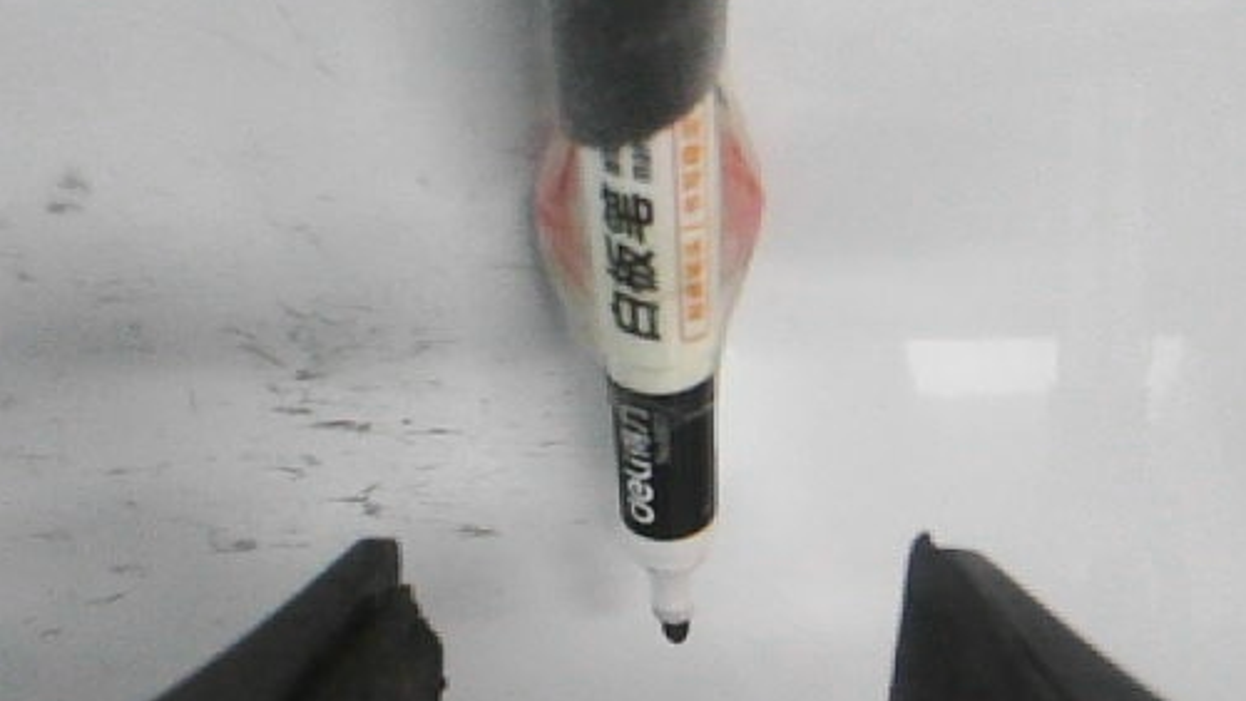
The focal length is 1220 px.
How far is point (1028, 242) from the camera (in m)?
0.175
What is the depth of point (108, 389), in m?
0.184
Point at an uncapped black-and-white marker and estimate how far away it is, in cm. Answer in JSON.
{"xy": [645, 284], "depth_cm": 14.6}
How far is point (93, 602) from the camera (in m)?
0.213
